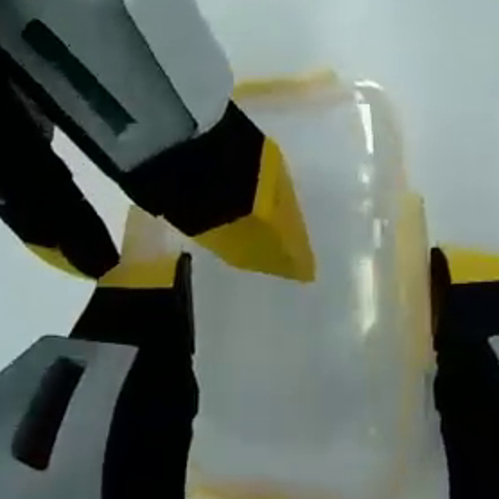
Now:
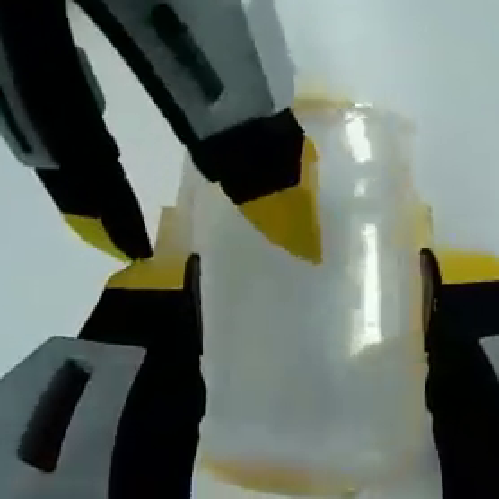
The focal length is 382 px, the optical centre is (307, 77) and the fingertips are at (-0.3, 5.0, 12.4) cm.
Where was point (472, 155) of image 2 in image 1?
[483, 139]
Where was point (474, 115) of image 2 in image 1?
[485, 95]
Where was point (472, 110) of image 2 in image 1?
[483, 89]
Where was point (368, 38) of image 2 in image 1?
[371, 15]
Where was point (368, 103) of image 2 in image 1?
[375, 83]
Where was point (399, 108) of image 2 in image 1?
[400, 95]
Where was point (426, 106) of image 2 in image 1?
[430, 92]
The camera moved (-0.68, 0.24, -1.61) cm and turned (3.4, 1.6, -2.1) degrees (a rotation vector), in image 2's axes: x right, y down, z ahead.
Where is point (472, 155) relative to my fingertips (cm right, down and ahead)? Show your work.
Same point in image 1: (483, 139)
Lens distortion: too large to triangulate
Depth: about 22.3 cm
Right of the camera: about 10.5 cm
Down from the camera: about 5.0 cm
Offset = (right, down, depth) - fingertips = (10.5, 5.0, 22.3) - (-0.3, 5.0, 12.4) = (10.8, 0.0, 9.9) cm
Is that point where the fingertips would close? no
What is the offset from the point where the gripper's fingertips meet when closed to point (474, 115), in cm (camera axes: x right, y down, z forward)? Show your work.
Same point in image 1: (485, 95)
Lens distortion: too large to triangulate
Depth: about 24.2 cm
Right of the camera: about 11.4 cm
Down from the camera: about 2.6 cm
Offset = (right, down, depth) - fingertips = (11.4, 2.6, 24.2) - (-0.3, 5.0, 12.4) = (11.7, -2.4, 11.8) cm
Is that point where the fingertips would close? no
